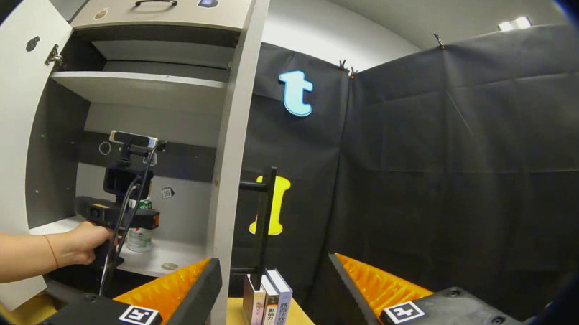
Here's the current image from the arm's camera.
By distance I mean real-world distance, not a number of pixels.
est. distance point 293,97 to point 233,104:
104.7 centimeters
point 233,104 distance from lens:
17.1 centimeters
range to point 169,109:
62.9 centimeters
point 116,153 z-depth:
56.3 centimeters
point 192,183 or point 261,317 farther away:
point 192,183
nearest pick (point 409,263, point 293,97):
point 409,263
